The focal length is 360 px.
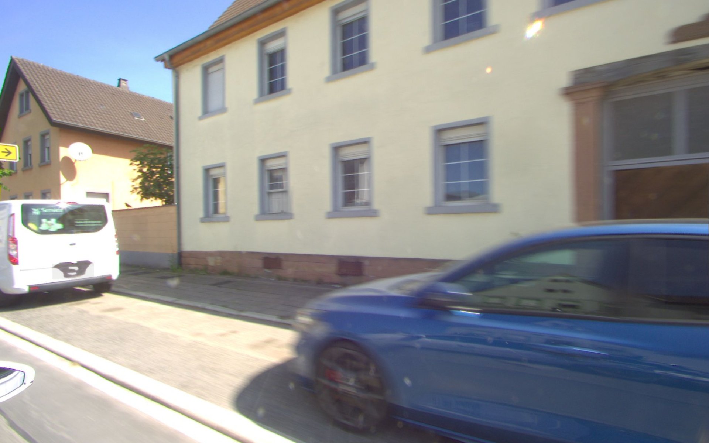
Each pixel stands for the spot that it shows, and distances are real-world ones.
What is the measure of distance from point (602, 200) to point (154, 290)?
8.90 meters

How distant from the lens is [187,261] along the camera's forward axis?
1139 centimetres

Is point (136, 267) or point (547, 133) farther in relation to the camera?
point (136, 267)

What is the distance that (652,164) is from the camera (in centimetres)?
542

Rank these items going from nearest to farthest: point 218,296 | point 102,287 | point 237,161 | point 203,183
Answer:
point 218,296 → point 102,287 → point 237,161 → point 203,183

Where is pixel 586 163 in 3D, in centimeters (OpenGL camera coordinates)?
(356, 95, -558)

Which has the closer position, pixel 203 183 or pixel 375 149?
pixel 375 149

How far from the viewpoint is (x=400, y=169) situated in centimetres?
734

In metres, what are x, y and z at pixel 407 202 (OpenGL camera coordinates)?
(1.05, 0.50, -7.29)

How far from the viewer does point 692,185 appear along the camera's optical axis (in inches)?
204

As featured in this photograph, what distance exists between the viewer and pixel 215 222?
1071 cm

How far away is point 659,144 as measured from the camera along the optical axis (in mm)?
5385

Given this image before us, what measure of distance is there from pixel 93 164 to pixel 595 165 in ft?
69.9

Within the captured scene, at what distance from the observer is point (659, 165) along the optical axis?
538 centimetres

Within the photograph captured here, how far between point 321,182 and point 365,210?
1279 millimetres

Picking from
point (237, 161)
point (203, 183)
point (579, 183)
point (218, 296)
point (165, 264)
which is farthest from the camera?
point (165, 264)

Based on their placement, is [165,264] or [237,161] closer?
[237,161]

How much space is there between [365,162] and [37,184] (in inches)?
780

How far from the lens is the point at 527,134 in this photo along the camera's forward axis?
6.06 meters

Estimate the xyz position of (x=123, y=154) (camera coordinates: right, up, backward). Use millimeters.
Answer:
(-12453, 3811, -19537)

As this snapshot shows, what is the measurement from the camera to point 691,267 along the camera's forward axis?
1.66 m

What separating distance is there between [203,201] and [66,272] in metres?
4.38

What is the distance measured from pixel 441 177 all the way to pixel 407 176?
0.69m
